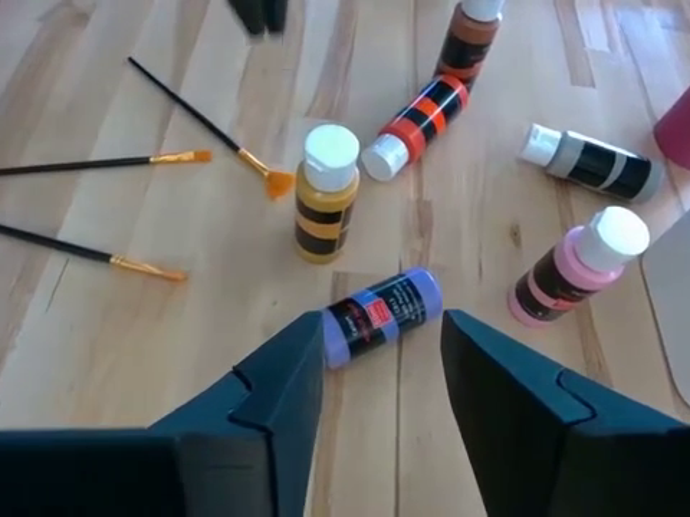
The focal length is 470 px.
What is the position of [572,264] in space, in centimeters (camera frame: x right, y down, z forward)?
(11.8, 0.3, 24.1)

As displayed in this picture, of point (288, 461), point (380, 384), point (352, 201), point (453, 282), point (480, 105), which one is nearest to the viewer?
point (288, 461)

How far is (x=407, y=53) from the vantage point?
0.407m

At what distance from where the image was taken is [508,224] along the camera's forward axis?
33.7 centimetres

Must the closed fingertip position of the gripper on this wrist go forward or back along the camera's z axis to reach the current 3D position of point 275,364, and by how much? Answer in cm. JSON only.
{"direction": "back", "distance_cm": 3.2}

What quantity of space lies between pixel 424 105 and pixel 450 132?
45 mm

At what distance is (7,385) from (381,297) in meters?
0.210

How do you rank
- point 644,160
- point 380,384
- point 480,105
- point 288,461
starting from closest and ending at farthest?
point 288,461 < point 380,384 < point 644,160 < point 480,105

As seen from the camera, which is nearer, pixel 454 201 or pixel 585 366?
pixel 585 366

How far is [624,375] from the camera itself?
29.4cm

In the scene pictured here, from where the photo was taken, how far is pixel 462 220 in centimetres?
33.4

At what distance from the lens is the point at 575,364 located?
0.294 meters

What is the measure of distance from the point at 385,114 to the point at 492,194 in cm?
10.6

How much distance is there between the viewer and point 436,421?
0.886 feet

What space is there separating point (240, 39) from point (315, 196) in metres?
0.226

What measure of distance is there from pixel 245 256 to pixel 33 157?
0.542 ft

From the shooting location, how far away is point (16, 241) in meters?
0.292

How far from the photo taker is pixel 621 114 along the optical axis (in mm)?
401

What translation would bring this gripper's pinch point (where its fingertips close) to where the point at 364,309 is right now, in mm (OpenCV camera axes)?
(0, 11, 151)

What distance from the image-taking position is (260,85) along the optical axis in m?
0.373

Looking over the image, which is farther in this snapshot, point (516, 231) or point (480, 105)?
point (480, 105)

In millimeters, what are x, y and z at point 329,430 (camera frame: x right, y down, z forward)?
(-8, 96, 262)

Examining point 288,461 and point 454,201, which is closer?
point 288,461

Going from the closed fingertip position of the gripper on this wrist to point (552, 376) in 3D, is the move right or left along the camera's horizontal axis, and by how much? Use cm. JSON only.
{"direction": "right", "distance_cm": 2.1}

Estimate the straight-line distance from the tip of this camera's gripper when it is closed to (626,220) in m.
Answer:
0.172

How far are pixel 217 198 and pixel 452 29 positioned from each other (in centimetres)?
20.7

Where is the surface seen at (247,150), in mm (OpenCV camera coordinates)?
(-71, -80, 343)
